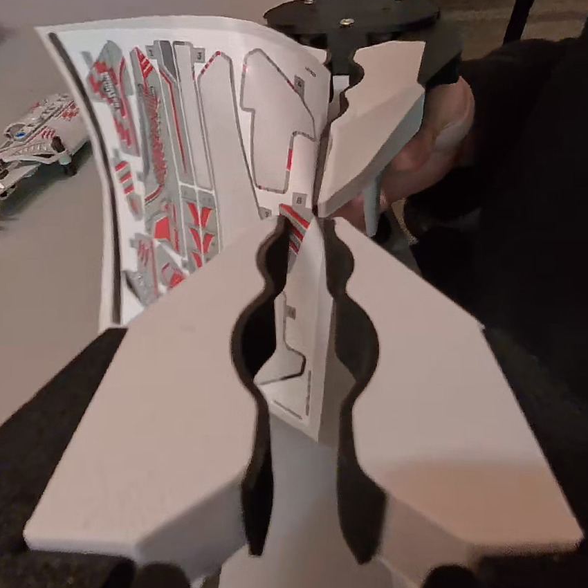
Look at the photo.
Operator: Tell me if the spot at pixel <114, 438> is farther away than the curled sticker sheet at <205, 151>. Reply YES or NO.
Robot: NO
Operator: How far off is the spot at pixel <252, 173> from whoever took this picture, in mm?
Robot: 148 millimeters
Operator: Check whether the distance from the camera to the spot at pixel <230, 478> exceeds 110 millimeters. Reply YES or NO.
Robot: NO
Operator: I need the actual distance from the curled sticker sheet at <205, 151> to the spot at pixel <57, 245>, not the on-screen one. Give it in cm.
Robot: 19.4 centimeters
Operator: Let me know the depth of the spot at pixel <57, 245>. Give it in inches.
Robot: 12.2 inches
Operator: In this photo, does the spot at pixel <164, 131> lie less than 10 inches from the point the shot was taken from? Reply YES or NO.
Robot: YES
